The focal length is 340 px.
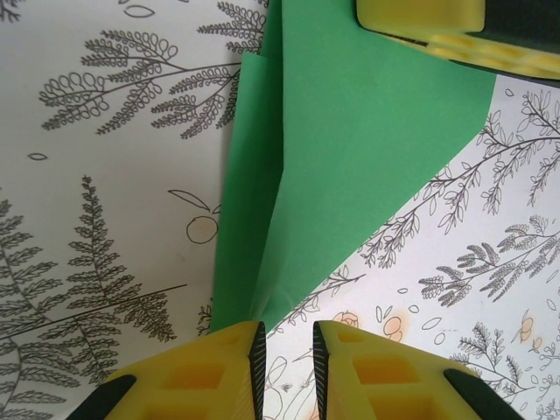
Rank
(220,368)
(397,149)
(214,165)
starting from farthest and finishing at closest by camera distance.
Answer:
(397,149), (214,165), (220,368)

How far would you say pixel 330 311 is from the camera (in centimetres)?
11.9

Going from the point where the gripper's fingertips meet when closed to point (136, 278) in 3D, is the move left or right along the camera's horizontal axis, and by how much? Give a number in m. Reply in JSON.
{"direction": "left", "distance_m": 0.040}

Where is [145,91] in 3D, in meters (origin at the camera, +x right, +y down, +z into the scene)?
(-0.033, -0.028, 0.081)

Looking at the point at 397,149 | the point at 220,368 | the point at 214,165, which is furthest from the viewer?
the point at 397,149

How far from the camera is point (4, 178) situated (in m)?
0.072

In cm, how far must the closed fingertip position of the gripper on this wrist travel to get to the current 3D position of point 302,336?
2.5

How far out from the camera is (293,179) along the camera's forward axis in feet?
0.334

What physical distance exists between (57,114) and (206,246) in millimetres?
47

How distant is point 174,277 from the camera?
93 millimetres

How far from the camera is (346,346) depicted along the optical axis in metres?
0.074

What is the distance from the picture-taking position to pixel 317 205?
0.107 m

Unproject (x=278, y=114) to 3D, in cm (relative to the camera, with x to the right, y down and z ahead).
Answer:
(-0.1, -2.7, 9.6)

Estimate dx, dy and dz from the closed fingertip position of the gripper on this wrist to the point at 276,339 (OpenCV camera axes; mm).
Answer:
(-4, 8, 18)

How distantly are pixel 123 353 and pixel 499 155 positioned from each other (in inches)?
6.14

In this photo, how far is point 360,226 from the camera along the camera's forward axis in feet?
0.381

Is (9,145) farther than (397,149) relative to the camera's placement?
No

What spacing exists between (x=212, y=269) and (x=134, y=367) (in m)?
0.035

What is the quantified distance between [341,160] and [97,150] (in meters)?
0.068

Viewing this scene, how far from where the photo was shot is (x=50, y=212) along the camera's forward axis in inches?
3.04

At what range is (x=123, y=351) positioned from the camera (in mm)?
91

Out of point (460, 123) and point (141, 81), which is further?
point (460, 123)

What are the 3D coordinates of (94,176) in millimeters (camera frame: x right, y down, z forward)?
(-44, -8, 80)

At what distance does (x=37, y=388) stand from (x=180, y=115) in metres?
0.077

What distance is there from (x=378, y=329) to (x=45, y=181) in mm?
118

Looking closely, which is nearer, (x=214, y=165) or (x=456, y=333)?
(x=214, y=165)

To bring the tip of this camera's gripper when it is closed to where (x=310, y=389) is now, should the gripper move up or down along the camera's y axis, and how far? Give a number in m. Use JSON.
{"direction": "down", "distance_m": 0.031}
